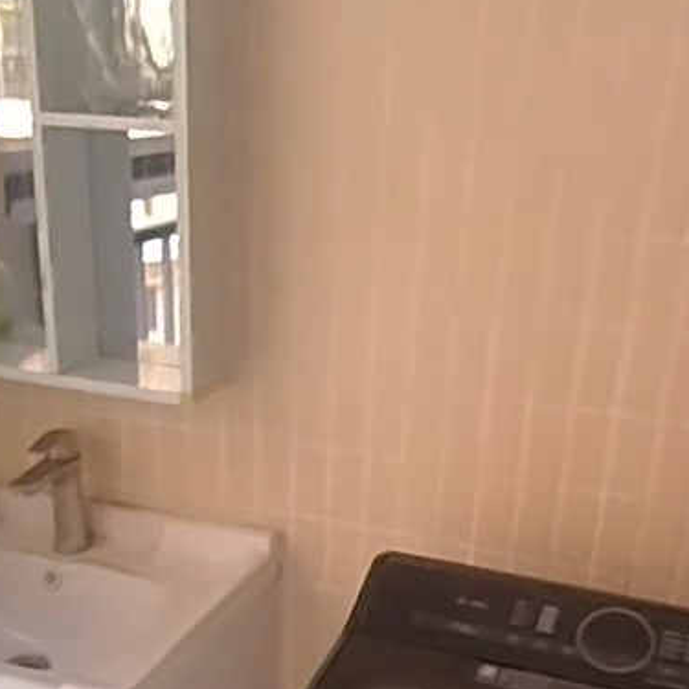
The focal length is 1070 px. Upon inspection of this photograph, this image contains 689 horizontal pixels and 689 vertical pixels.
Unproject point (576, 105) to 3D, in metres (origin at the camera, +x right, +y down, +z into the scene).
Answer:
(0.244, -0.245, 1.190)

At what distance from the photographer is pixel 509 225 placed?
123.2cm

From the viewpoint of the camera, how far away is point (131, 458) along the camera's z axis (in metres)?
1.475

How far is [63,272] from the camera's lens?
1.363m

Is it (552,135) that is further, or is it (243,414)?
(243,414)

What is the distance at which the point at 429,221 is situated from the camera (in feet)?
4.156

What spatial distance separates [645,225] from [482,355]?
0.234 metres

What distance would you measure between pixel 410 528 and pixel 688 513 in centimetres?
34.6

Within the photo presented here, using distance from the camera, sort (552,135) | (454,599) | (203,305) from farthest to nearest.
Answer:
(203,305), (552,135), (454,599)

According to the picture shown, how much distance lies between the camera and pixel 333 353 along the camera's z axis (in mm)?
1343

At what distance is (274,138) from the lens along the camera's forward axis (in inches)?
51.36

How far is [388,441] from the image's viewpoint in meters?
1.356

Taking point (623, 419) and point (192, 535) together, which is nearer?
point (623, 419)

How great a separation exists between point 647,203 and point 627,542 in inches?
15.46

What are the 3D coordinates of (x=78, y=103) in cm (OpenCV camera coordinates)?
(-30.0, -26.3, 127.6)

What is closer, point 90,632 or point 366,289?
point 366,289

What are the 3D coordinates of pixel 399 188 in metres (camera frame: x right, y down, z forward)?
(0.063, -0.172, 1.274)

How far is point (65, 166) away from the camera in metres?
1.338

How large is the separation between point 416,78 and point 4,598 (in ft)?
2.841

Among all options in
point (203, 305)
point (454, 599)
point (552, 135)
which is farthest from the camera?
point (203, 305)

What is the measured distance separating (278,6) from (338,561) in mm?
676

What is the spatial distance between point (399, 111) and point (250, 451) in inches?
18.14

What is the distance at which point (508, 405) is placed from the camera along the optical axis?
4.227 ft
